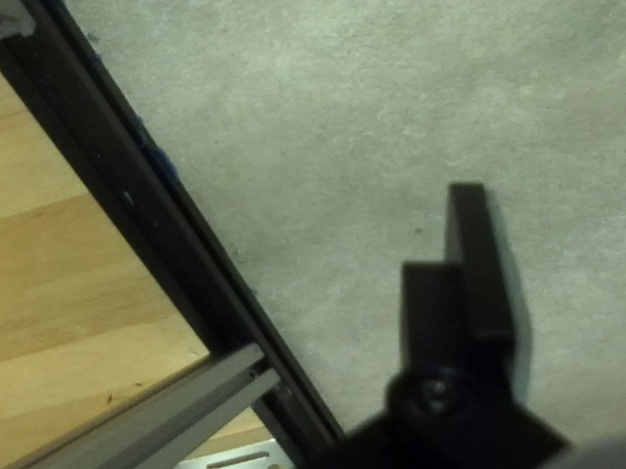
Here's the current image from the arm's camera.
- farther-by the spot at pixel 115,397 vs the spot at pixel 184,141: 4.1 inches
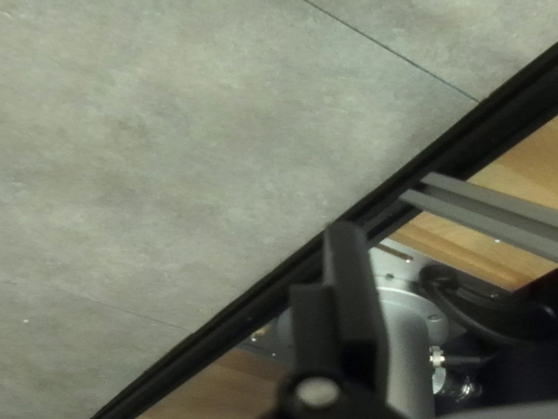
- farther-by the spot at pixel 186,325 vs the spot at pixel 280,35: 9.2 inches
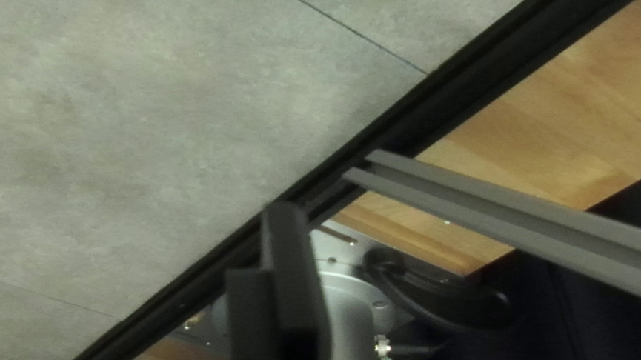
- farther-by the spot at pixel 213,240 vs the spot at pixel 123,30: 5.2 inches
